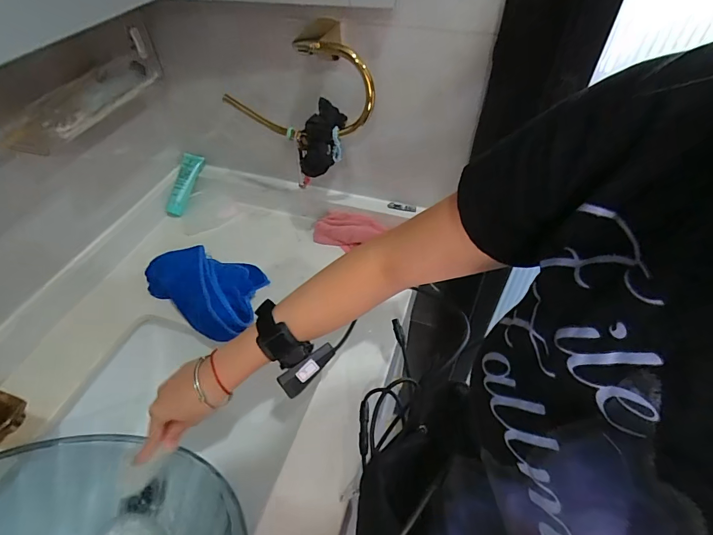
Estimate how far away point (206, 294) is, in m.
0.570
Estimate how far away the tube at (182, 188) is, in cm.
74.1
